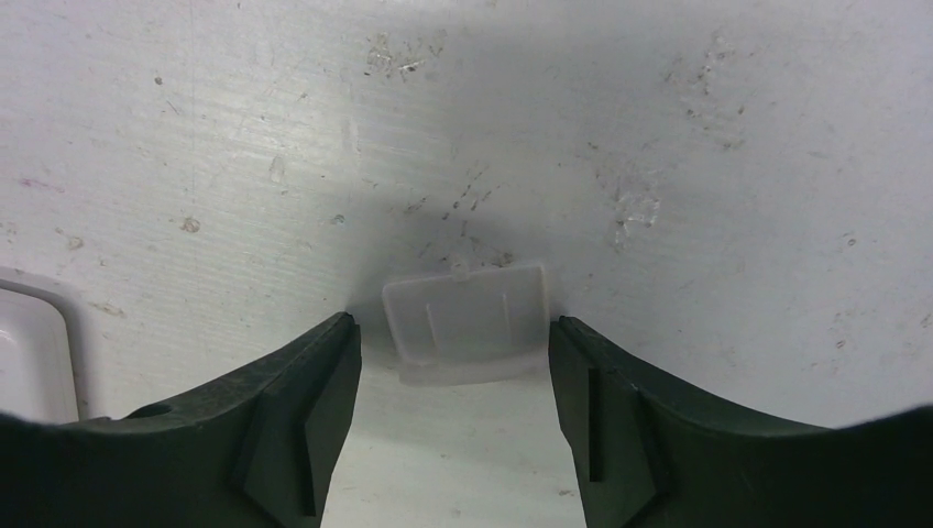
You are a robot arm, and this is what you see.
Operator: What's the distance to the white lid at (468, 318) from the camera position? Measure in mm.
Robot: approximately 149 mm
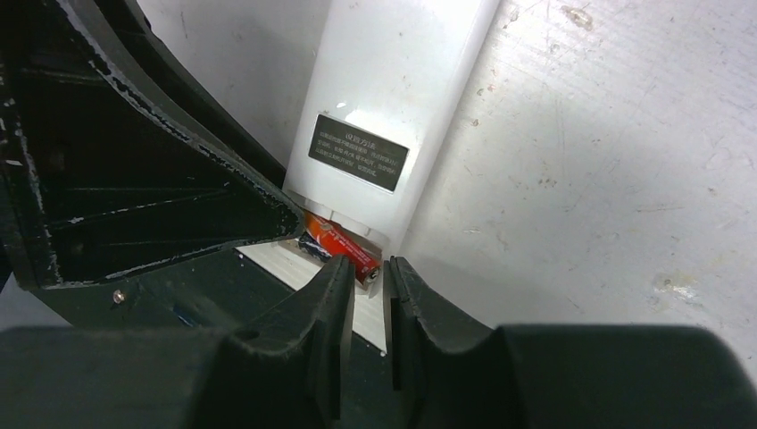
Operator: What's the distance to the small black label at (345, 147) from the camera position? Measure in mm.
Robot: approximately 144 mm
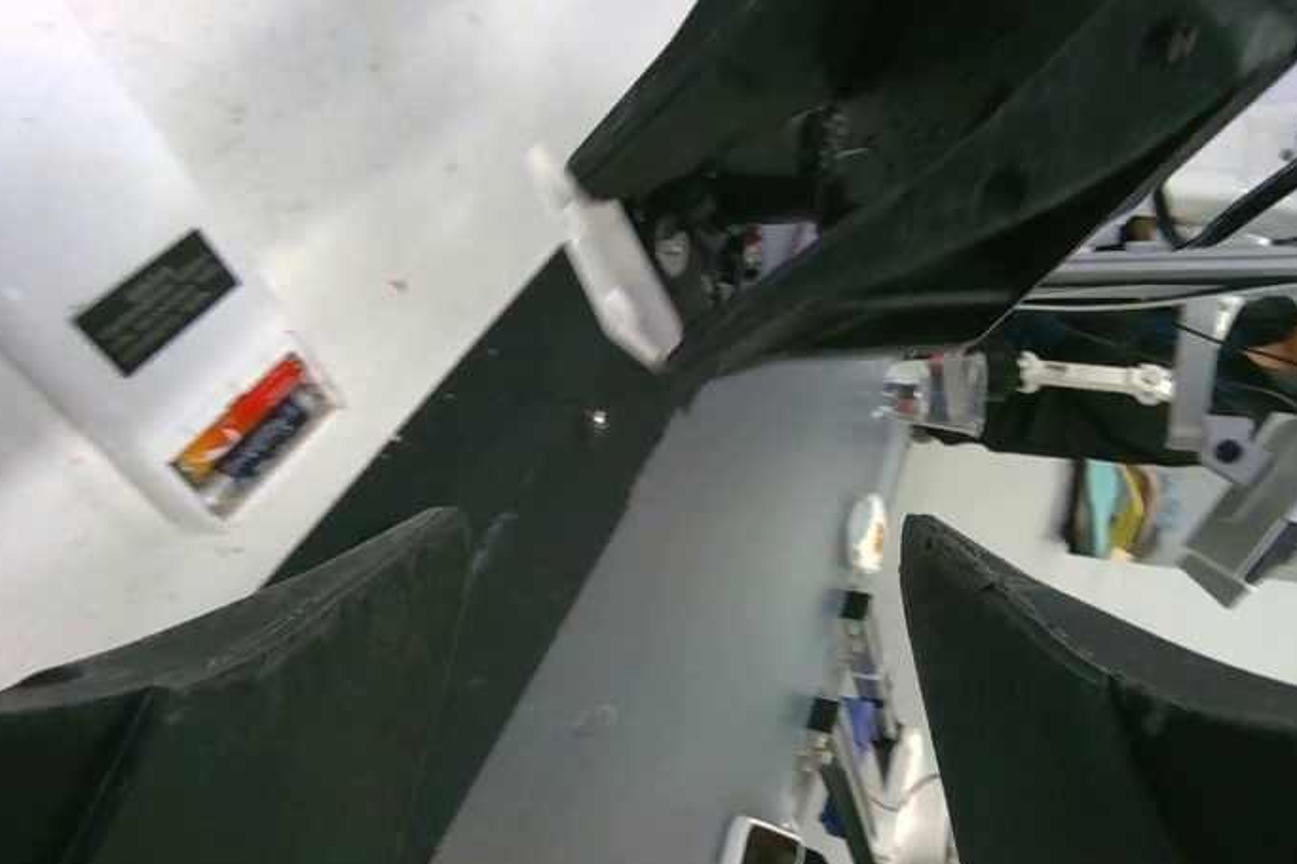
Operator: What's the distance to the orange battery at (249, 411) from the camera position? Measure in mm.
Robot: approximately 217 mm
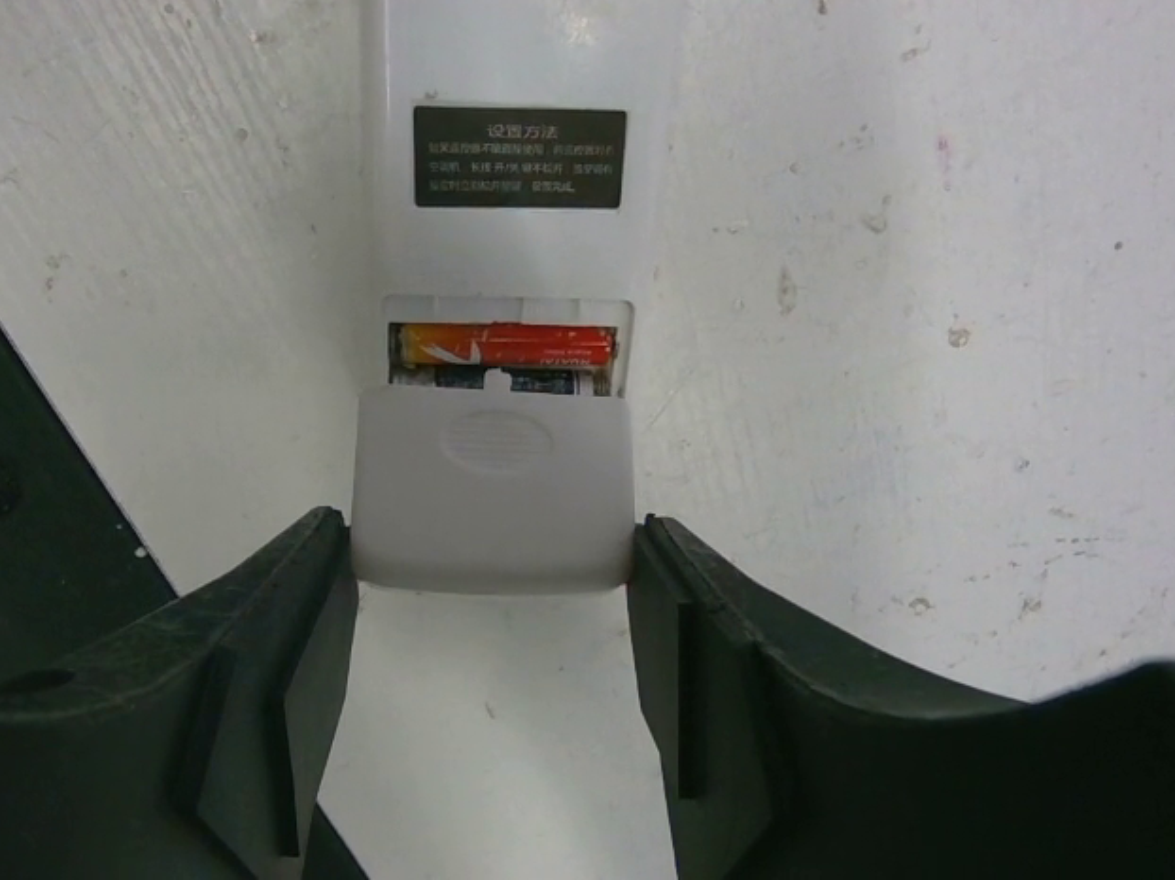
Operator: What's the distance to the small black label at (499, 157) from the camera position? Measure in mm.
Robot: approximately 143 mm
